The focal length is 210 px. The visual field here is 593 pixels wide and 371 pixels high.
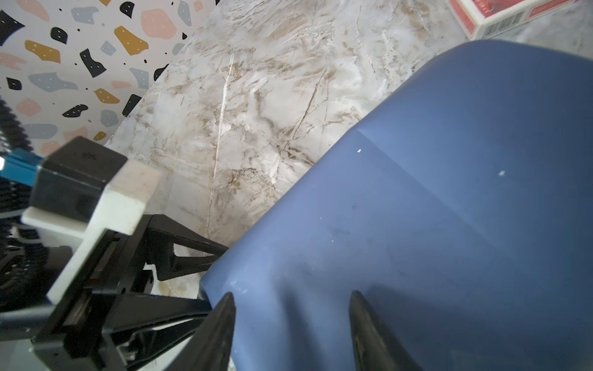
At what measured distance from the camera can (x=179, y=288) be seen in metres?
0.24

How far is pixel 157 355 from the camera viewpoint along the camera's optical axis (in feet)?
0.51

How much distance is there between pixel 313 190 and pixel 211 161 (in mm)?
205

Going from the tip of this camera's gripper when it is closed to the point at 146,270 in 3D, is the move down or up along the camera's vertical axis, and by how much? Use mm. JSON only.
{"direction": "down", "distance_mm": 26}

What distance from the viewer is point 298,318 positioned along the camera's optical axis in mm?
108

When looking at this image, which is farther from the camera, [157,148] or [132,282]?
[157,148]

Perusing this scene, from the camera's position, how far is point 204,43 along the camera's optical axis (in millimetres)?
389

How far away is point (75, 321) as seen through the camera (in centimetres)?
11.9

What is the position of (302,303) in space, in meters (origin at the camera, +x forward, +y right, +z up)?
(0.109, 0.005, -0.059)

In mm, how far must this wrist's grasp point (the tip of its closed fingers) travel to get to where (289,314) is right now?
21

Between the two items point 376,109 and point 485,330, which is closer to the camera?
point 485,330

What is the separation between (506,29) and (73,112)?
69.1cm

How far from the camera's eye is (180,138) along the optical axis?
33.2 centimetres

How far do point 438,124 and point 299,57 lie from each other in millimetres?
222

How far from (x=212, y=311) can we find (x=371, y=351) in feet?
0.19

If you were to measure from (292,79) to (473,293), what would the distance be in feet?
0.85

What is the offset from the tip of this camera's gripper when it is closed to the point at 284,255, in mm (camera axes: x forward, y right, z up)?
(26, -3, 11)

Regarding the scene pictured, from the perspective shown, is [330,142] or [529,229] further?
[330,142]

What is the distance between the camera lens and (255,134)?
266 mm

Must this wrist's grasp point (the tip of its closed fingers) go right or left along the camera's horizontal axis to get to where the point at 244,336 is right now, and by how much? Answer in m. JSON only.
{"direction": "left", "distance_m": 0.026}

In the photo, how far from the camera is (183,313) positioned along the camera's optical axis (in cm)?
14.5

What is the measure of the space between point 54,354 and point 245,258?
0.11m

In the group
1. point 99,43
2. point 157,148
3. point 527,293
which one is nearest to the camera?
point 527,293

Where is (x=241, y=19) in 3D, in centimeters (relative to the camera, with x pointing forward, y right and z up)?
(36.0, -8.7, 26.7)

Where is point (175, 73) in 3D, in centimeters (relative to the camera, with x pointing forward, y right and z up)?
(40.2, -22.6, 19.9)

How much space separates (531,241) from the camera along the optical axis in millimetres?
80

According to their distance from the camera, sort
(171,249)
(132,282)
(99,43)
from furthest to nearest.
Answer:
(99,43), (171,249), (132,282)
